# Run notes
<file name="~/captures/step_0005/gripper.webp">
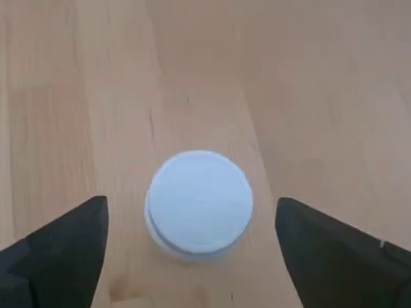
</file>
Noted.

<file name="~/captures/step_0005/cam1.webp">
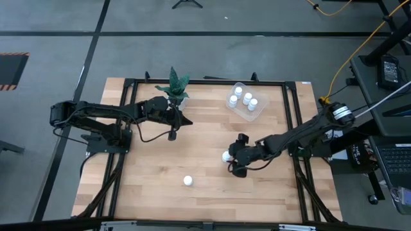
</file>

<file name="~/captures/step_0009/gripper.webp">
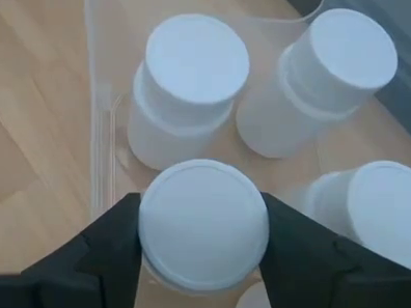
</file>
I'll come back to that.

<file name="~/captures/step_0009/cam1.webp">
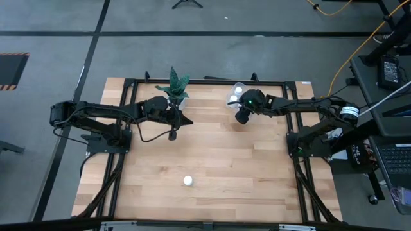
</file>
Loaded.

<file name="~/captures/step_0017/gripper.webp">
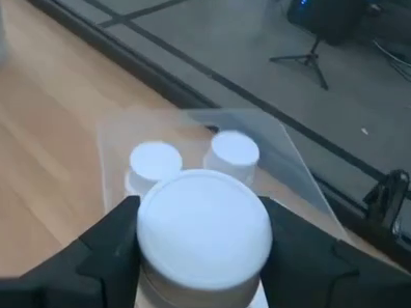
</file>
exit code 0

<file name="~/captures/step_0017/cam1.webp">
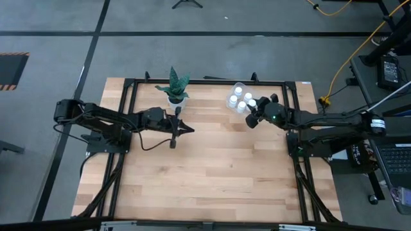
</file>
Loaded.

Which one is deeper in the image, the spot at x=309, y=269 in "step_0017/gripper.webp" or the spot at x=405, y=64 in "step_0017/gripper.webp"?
spot at x=405, y=64 in "step_0017/gripper.webp"
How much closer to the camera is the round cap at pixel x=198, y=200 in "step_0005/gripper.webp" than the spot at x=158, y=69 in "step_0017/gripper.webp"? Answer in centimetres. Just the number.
28.7
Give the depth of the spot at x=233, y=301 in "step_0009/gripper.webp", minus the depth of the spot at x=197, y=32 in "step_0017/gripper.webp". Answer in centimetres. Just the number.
-222.9
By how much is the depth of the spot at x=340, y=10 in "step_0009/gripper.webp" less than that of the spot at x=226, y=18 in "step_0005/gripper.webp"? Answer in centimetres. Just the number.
9.0
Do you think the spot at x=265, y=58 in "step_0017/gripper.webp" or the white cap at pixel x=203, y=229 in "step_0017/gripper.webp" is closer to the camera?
white cap at pixel x=203, y=229 in "step_0017/gripper.webp"
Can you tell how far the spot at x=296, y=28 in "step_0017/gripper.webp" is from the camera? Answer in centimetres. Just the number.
278.1
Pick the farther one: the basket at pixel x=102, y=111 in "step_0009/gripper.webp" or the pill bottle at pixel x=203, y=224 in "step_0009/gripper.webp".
basket
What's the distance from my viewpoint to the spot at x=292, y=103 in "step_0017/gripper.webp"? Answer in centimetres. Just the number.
206.3
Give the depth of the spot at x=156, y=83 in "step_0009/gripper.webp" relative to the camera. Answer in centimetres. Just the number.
10.5
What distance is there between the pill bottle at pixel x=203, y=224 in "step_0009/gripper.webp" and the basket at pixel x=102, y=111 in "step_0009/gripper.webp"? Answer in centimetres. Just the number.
10.9
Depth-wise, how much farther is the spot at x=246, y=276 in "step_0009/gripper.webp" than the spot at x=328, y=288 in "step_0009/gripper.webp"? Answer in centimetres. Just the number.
2.6
